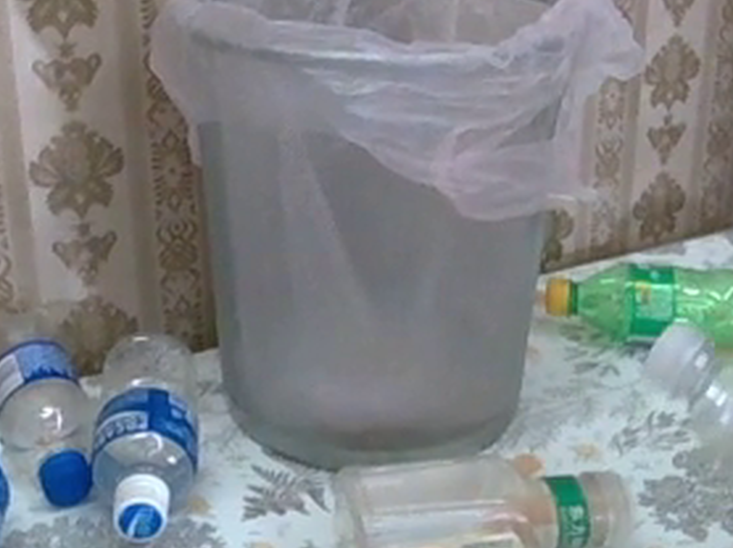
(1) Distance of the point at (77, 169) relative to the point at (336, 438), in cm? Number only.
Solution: 26.4
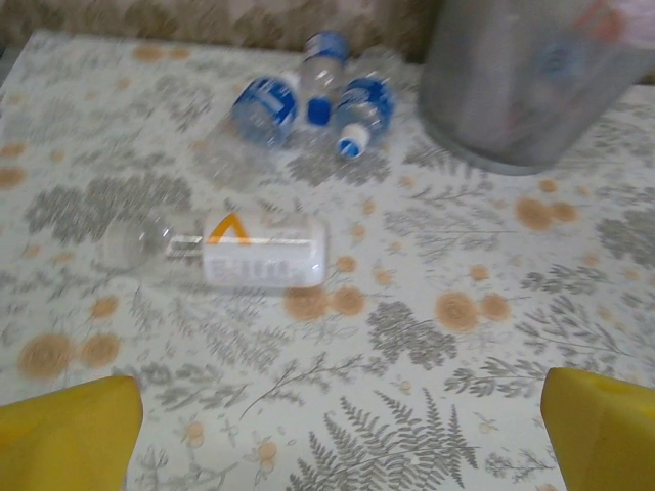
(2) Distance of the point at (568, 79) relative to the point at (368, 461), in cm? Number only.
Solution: 38.4
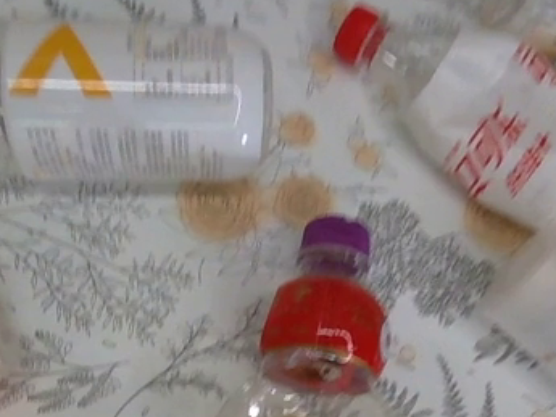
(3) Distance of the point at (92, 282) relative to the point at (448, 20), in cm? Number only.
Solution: 24.5
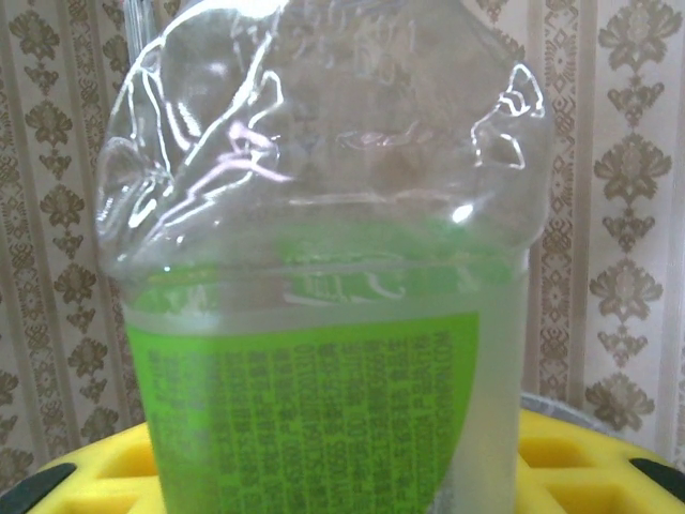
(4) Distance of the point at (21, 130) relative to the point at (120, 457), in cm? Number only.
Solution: 78.3
